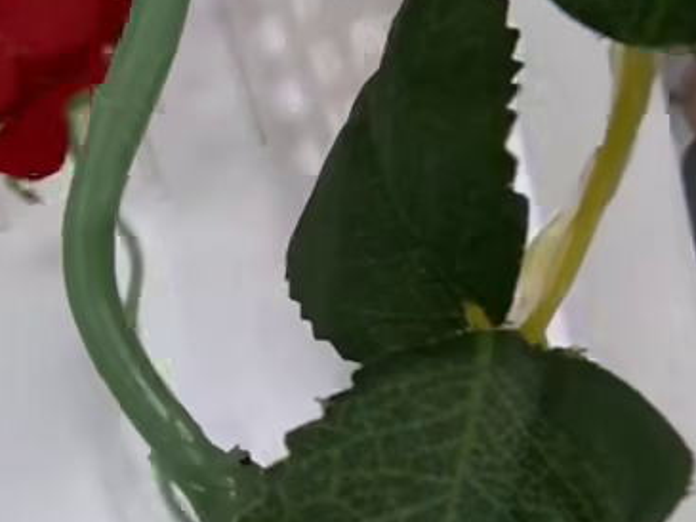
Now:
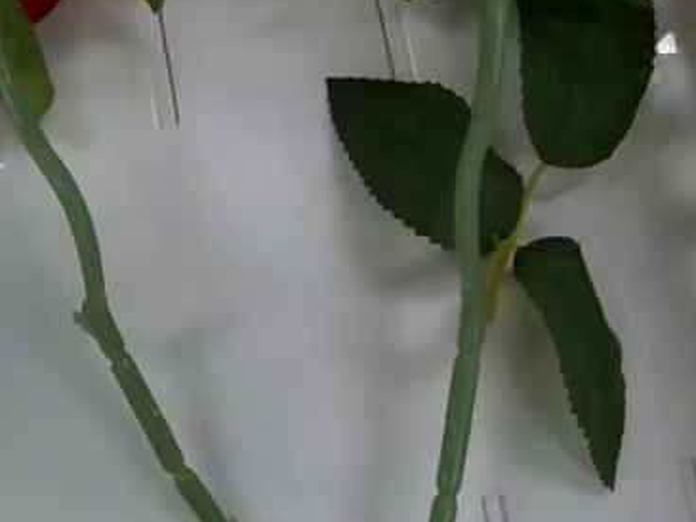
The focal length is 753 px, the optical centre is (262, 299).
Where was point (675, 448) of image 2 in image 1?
[334, 373]
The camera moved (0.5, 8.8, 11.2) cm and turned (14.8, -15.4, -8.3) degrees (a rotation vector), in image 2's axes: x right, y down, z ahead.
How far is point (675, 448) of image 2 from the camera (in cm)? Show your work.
Same point in image 1: (334, 373)
Lens distortion: small
Corrected for the turn = (334, 373) rotated by (-14.8, 15.4, 8.3) degrees = (533, 619)
Disparity in y = 619 - 448 = 171 px
Pixels from centre = 619 - 299 = 320 px
Depth = (focal length * move down - pixels from centre * move ahead) / disparity = (753 * 8.8 - 320 * 11.2) / 171 = (6626.4 - 3584) / 171 = 3042.4 / 171 = 17.8 cm
